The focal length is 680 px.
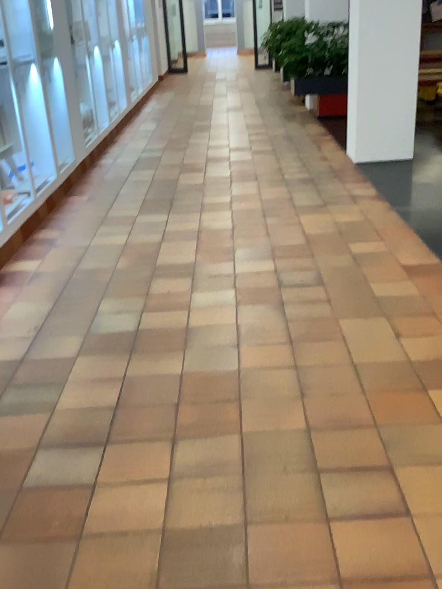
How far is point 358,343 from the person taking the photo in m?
3.16

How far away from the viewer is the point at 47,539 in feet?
6.78

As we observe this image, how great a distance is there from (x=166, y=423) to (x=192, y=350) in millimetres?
631

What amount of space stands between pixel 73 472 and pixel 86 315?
1425 mm

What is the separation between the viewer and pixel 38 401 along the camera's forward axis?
286 cm

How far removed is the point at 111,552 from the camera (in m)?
1.99

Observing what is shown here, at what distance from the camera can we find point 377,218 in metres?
4.78

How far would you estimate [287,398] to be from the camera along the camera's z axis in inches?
107

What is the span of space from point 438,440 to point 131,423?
1.16 metres

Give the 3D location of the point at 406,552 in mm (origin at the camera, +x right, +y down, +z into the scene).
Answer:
(529, 734, 1892)

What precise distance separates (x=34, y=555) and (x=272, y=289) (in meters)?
2.14

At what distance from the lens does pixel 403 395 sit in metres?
2.71

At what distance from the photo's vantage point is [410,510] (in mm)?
2042

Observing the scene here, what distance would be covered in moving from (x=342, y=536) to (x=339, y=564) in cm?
12

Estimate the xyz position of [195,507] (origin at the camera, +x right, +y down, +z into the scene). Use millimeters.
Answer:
(-82, 677, 2147)

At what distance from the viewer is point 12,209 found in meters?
5.00

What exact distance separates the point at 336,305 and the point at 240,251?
3.30ft

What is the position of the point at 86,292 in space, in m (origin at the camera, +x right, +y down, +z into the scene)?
(-0.77, -0.01, 3.97)
